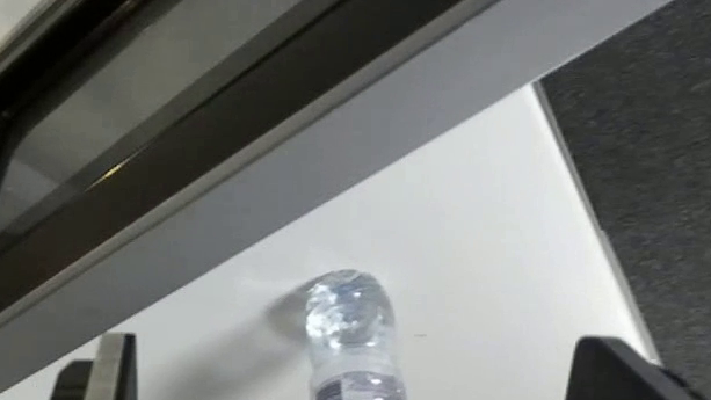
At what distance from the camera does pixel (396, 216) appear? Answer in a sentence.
From the viewpoint of this photo, pixel (396, 216) is 56.6 cm away.
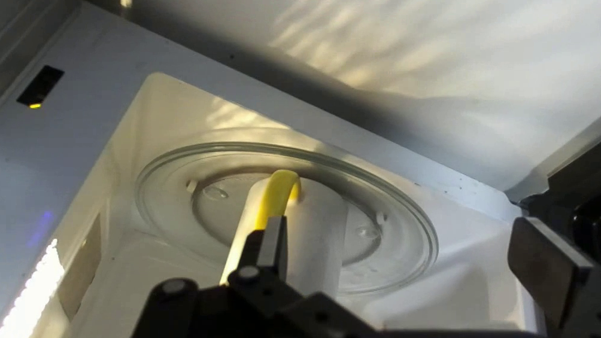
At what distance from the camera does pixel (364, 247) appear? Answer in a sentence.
From the viewpoint of this photo, pixel (364, 247) is 37.4 cm away.
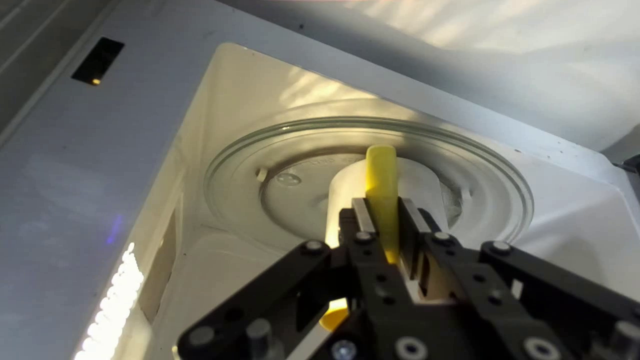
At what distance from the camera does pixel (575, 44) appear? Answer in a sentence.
From the viewpoint of this photo, pixel (575, 44) is 19.7 cm away.
